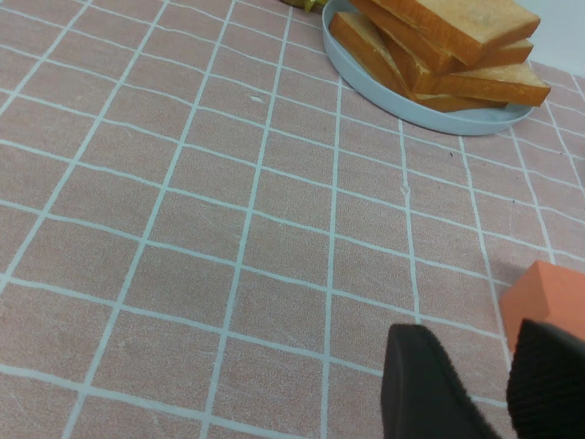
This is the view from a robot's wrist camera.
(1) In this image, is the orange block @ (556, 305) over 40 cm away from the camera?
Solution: no
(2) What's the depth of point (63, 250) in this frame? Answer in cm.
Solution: about 24.3 cm
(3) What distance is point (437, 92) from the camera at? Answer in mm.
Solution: about 411 mm
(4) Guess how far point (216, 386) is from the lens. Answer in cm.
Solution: about 22.3 cm
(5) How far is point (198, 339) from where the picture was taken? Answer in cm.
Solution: about 23.6 cm
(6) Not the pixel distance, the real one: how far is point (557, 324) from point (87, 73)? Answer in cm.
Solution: about 29.9 cm
